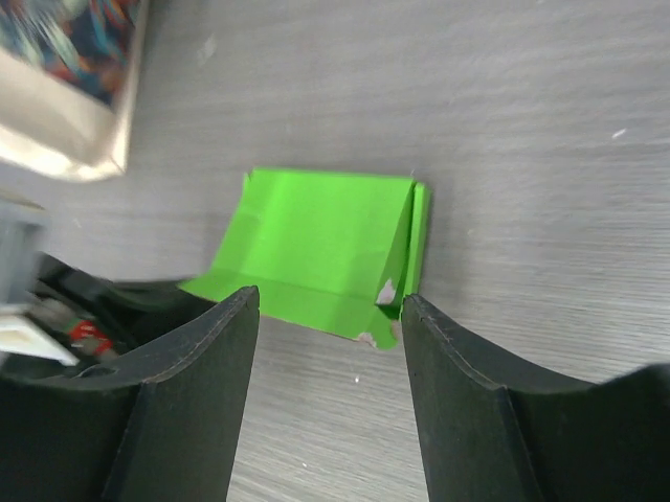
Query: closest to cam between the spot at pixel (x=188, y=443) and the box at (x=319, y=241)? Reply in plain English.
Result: Between the spot at pixel (x=188, y=443) and the box at (x=319, y=241), the lens is nearest to the spot at pixel (x=188, y=443).
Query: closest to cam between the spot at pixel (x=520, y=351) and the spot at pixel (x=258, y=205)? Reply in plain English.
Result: Between the spot at pixel (x=520, y=351) and the spot at pixel (x=258, y=205), the lens is nearest to the spot at pixel (x=520, y=351).
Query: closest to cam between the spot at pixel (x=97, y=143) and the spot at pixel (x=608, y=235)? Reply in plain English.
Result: Between the spot at pixel (x=97, y=143) and the spot at pixel (x=608, y=235), the lens is nearest to the spot at pixel (x=608, y=235).
